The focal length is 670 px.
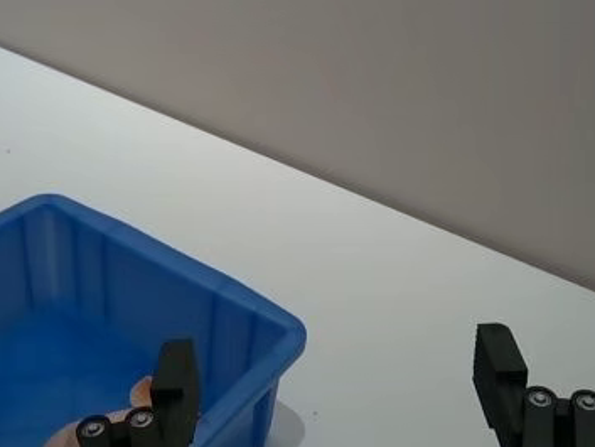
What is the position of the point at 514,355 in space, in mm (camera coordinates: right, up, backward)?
(51, -31, -156)

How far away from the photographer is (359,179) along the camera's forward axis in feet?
1.79

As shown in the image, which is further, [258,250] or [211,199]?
[211,199]

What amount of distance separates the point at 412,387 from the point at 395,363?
0.062ft

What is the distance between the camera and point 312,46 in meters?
0.52

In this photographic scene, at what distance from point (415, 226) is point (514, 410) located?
376 mm

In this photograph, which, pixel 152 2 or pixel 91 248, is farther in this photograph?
pixel 152 2

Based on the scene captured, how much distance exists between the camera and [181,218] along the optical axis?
0.49 m

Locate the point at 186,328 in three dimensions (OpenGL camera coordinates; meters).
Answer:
(-0.056, -0.053, -0.343)

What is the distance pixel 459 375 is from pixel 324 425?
92 mm

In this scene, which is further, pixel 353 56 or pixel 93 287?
pixel 353 56

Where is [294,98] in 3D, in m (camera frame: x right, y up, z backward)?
(-0.003, 0.104, -0.545)

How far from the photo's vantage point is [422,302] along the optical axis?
1.452 feet

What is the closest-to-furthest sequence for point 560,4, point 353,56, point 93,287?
point 93,287, point 560,4, point 353,56

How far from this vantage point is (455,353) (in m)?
0.41

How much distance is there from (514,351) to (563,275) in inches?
14.29

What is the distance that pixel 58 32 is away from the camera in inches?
25.87

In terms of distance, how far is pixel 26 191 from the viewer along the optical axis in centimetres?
49.3

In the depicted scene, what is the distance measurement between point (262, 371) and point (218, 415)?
28mm

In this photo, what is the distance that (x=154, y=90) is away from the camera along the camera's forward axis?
624 mm

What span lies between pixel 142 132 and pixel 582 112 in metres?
0.36

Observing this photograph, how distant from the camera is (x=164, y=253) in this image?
0.34 m

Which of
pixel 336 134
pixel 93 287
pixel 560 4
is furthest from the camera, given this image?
pixel 336 134
